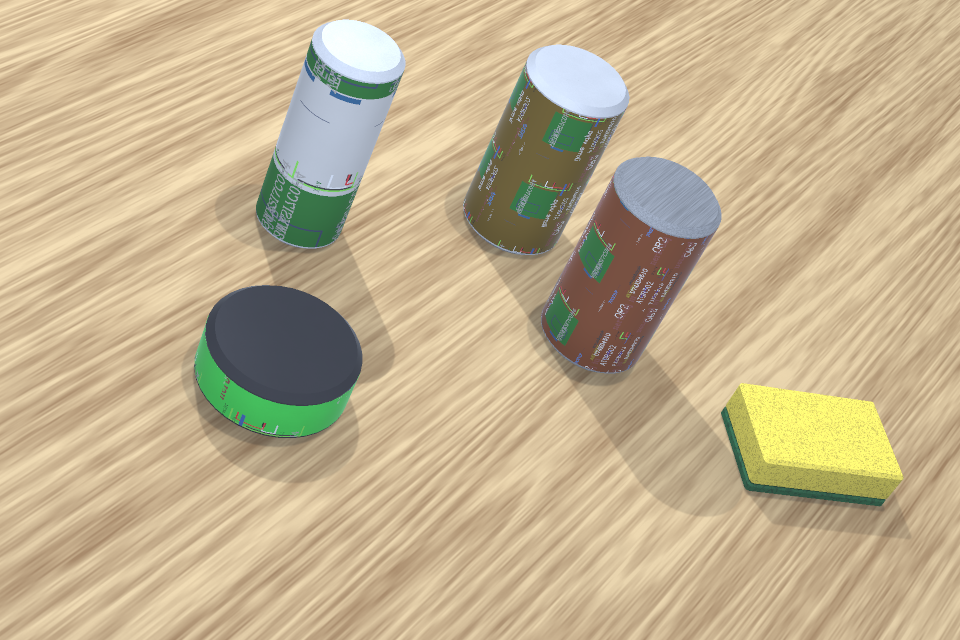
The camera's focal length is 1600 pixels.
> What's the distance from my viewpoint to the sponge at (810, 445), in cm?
93.7 cm
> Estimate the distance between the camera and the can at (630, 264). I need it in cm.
89.8 cm
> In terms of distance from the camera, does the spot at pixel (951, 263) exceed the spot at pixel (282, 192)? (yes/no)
yes
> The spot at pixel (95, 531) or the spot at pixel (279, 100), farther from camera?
the spot at pixel (279, 100)
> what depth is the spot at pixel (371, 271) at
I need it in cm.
95.4 cm
